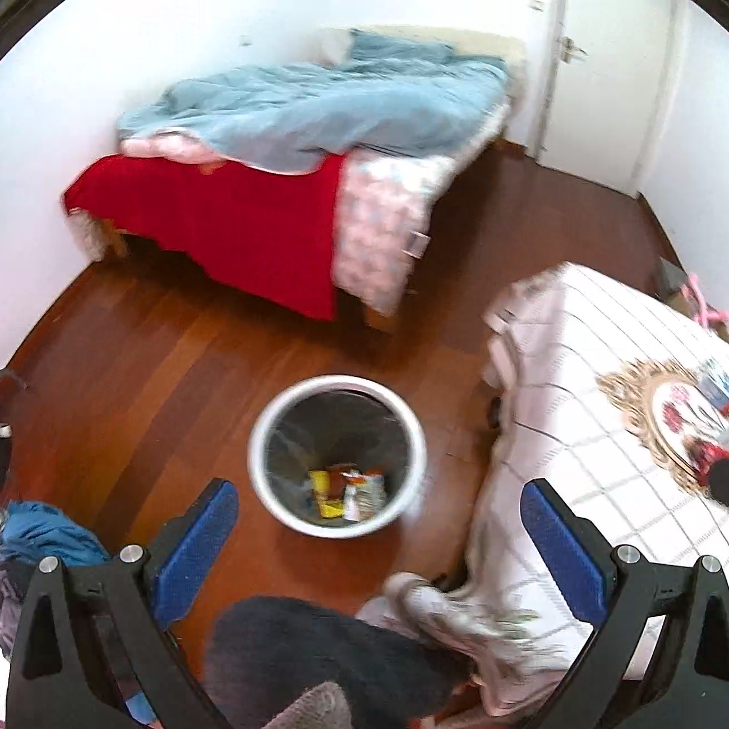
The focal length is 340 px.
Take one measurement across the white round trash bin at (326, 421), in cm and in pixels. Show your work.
Actual size ≈ 26.3 cm
Opposite edges: (248, 456), (426, 456)
Size in the image = 426 − 248 = 178 px
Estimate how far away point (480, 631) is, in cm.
24.2
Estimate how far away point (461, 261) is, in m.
1.19
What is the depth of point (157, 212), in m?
0.84
